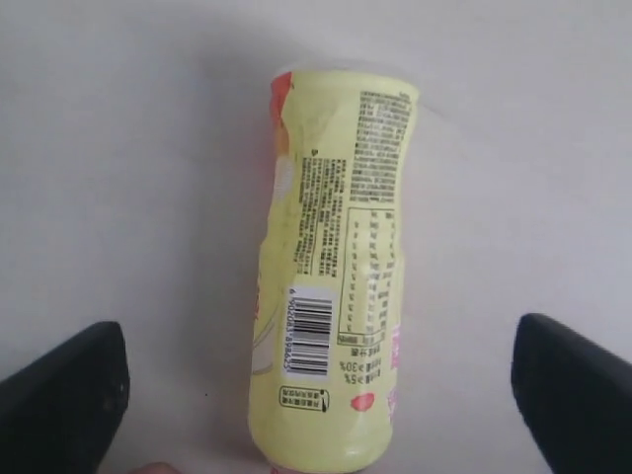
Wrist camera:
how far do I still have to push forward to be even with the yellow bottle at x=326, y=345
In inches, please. Roughly 2.3 inches.
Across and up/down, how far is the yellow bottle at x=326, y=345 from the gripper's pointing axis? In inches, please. Right 0.1 inches / down 1.5 inches.
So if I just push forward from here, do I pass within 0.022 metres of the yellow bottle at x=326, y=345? Nope.
